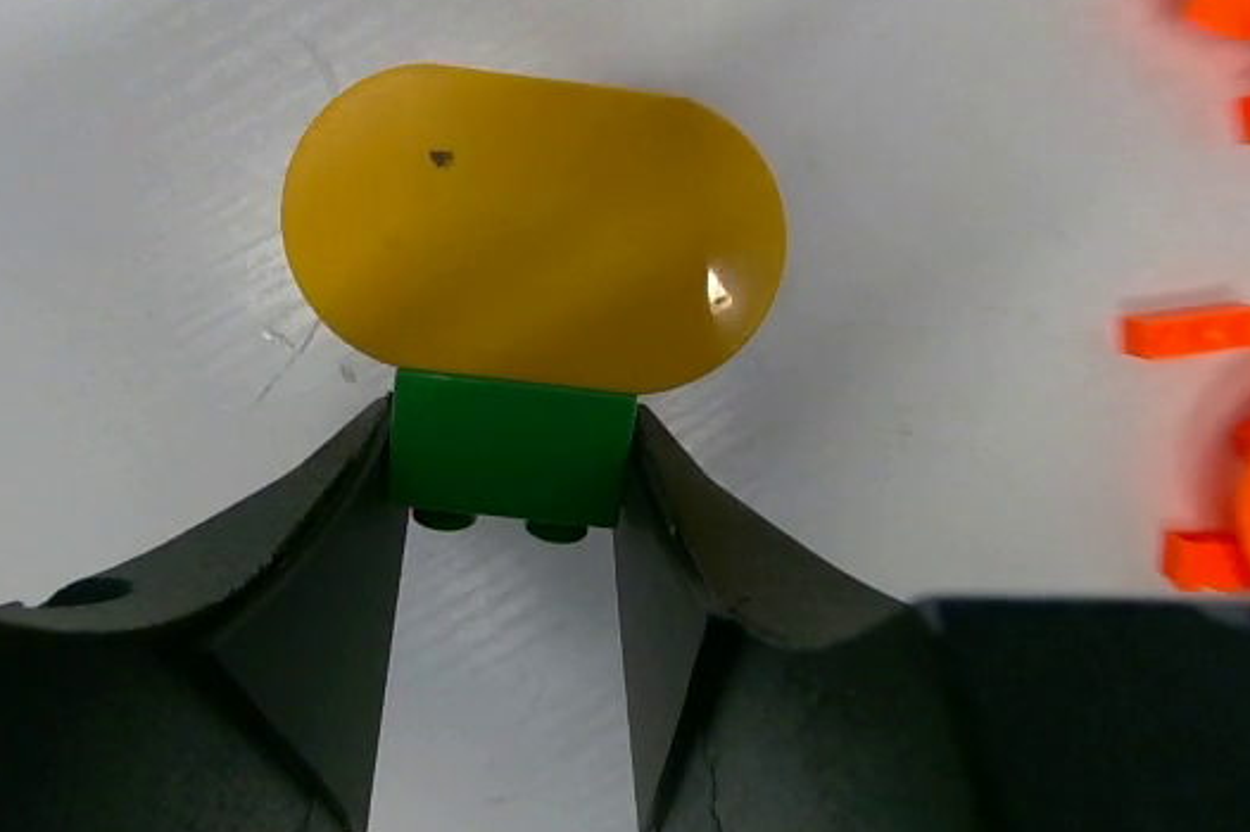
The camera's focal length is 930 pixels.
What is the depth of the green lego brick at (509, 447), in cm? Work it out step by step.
Actual size ~ 1.9 cm
Edges: (502, 515), (517, 383)
Size in pixels = sqrt((517 - 502)**2 + (515 - 383)**2) = 133 px
Distance from the camera = focal length * actual size / size in pixels = 930 * 1.9 / 133 = 13.3 cm
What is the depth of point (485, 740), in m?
0.20
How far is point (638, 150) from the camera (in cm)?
11.5
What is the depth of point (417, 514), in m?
0.13
